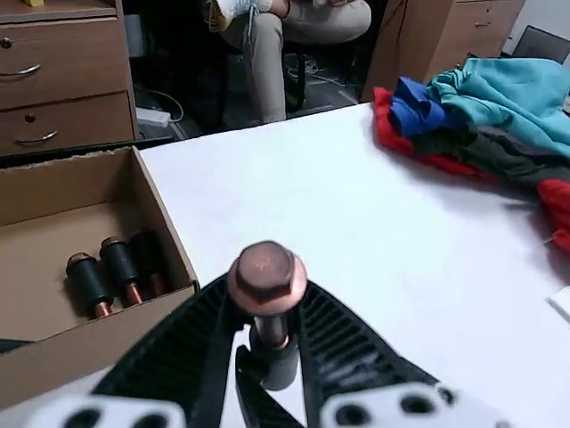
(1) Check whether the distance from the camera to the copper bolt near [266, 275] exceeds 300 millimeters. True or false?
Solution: False
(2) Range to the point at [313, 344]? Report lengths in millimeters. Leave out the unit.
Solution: 95
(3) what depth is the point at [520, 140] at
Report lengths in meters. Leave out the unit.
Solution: 0.392
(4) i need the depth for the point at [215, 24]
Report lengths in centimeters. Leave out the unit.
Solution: 125.5
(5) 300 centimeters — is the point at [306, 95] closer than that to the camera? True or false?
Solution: True
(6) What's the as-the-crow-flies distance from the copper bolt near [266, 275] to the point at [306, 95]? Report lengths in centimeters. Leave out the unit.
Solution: 219.8
